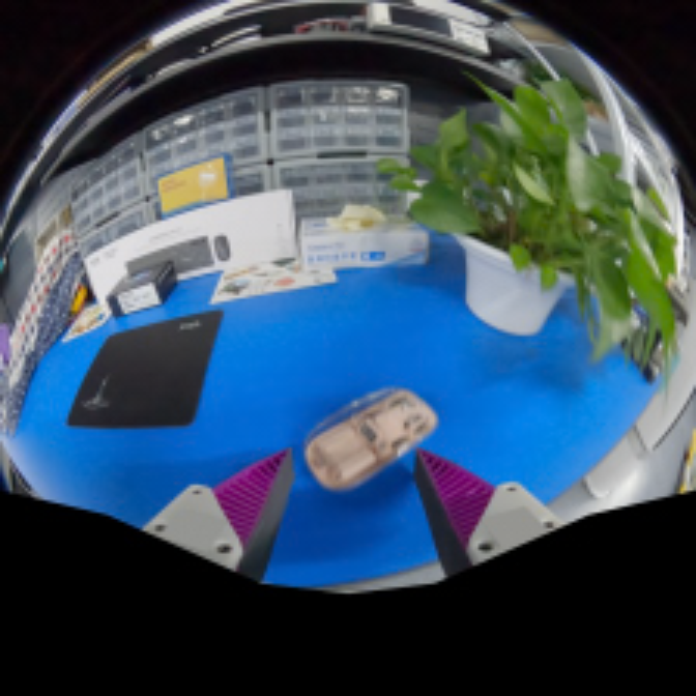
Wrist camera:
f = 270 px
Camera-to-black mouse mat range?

10.6 inches

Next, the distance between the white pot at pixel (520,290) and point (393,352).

6.6 inches

